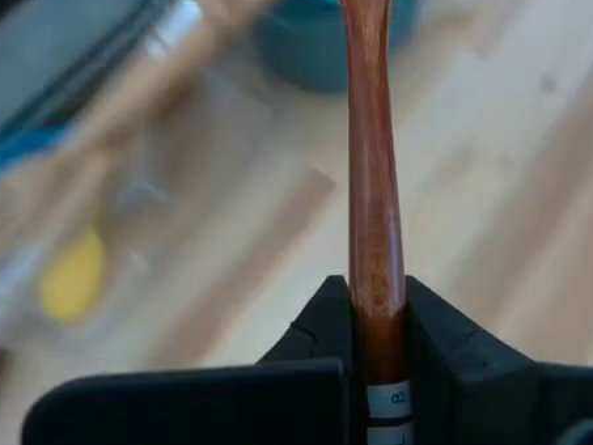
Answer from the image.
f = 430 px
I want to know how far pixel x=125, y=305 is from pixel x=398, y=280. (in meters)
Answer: 0.246
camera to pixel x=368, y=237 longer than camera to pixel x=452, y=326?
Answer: yes
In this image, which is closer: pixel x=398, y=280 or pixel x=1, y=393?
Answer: pixel x=398, y=280
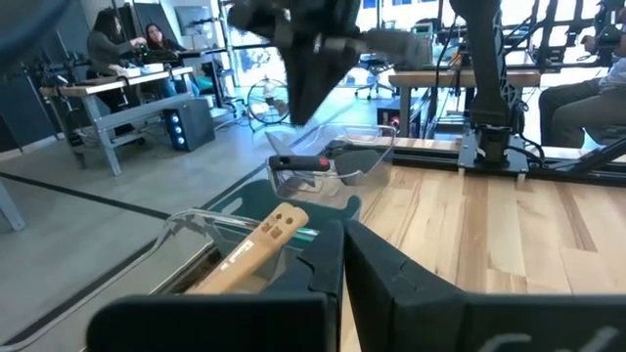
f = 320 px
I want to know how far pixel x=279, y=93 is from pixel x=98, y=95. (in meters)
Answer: 2.032
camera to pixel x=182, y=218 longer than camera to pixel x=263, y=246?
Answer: yes
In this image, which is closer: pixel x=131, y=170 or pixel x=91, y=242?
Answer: pixel x=91, y=242
